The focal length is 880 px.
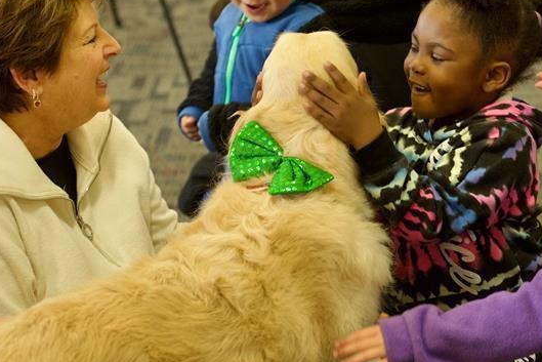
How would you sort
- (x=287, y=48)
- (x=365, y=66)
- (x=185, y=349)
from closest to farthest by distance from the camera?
(x=185, y=349), (x=287, y=48), (x=365, y=66)

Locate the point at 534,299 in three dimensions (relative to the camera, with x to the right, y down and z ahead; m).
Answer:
(0.40, 0.18, 1.33)

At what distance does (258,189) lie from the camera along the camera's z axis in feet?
5.12

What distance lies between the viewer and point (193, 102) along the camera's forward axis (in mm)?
2389

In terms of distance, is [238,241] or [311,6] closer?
[238,241]

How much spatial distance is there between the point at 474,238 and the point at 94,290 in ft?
2.32

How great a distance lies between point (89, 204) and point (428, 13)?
794mm

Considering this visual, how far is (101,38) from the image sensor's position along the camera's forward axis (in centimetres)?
179

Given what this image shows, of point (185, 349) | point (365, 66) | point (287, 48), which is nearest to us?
point (185, 349)

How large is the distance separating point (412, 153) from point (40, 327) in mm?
778

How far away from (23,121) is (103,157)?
220 millimetres

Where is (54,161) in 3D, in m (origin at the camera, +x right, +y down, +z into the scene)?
(-0.45, -0.04, 1.85)

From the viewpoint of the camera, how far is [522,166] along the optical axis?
1553mm

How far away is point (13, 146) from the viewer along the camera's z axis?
1.65 metres

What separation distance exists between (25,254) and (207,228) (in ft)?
1.20

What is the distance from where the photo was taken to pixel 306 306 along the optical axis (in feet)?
4.81

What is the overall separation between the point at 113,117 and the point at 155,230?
27cm

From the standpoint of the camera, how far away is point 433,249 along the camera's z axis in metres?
1.70

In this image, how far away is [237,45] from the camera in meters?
2.20

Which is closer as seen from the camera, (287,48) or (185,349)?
(185,349)

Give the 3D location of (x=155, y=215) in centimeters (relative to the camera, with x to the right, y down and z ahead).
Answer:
(-27, 8, 202)

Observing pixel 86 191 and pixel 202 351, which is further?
pixel 86 191

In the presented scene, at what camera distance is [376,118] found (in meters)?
1.56
